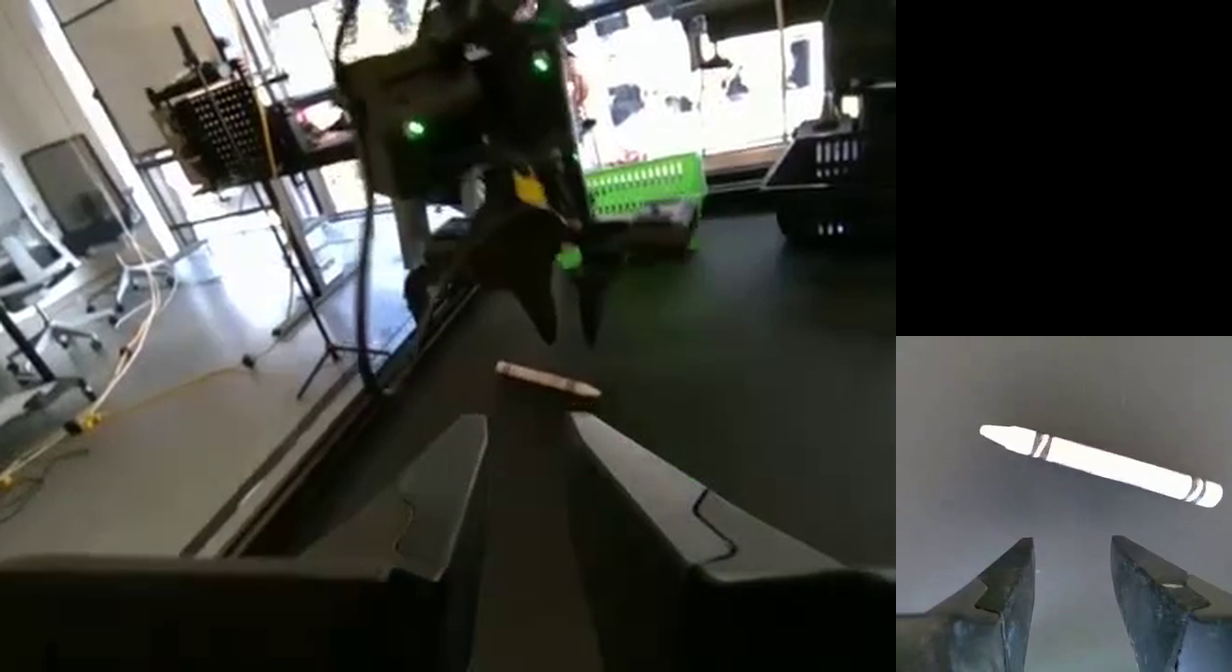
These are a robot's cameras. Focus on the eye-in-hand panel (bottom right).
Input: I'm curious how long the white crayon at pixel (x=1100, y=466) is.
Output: about 9.8 cm
